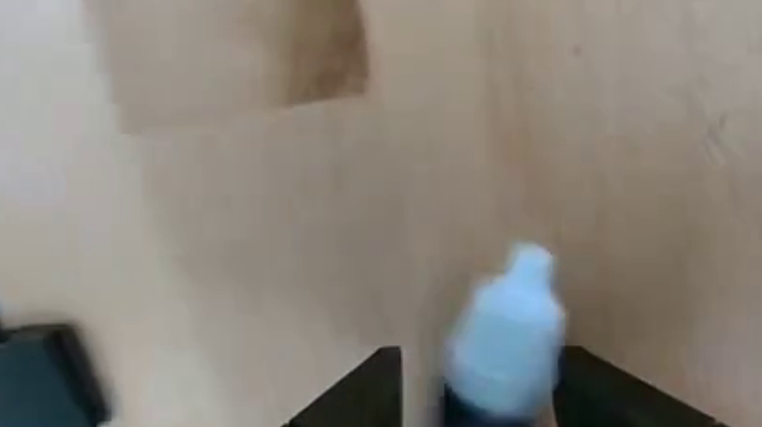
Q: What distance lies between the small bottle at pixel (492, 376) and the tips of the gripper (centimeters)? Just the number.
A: 0.4
